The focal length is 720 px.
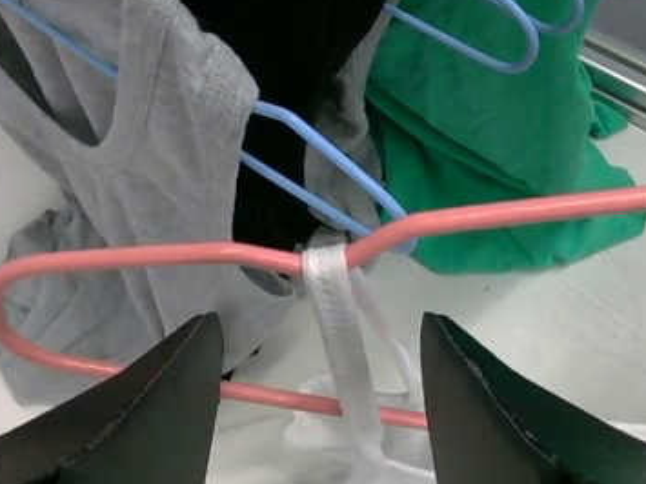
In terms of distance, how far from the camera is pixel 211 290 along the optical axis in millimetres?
369

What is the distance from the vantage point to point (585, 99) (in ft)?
1.070

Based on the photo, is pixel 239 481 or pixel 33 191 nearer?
pixel 239 481

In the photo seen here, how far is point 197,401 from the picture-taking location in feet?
0.414

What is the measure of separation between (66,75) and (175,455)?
0.247 m

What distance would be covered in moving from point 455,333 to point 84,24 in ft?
0.593

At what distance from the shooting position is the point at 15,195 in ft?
1.915

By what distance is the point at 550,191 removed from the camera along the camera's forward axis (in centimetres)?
45.5

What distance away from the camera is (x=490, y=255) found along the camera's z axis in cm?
53.7

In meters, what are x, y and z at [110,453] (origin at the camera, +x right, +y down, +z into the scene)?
(-0.024, 0.024, 0.080)

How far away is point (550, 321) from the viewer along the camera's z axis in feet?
1.731

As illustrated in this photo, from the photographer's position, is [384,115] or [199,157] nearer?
[199,157]

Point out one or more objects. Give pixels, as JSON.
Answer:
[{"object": "pink hanger", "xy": [559, 204]}]

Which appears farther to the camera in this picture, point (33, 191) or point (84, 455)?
point (33, 191)

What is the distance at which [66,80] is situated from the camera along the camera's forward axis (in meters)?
0.316

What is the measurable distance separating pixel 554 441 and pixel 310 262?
66 millimetres

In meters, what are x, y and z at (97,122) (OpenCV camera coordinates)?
(-0.099, -0.053, 0.315)

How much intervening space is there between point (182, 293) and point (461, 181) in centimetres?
25.4
